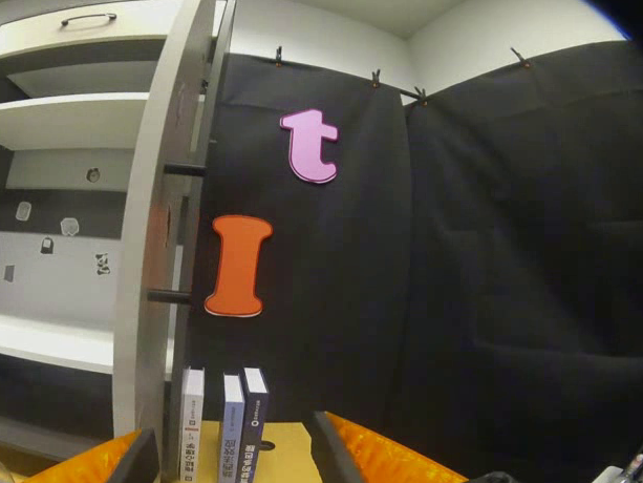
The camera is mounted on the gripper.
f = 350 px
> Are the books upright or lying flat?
The books are standing upright.
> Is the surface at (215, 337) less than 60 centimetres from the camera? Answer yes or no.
no
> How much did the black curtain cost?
Can't tell from the photo.
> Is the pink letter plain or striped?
The pink letter is plain, with a darker edge.
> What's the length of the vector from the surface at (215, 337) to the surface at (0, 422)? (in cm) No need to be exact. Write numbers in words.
sixty-five centimetres
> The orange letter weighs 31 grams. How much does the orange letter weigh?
The orange letter weighs 31 grams.
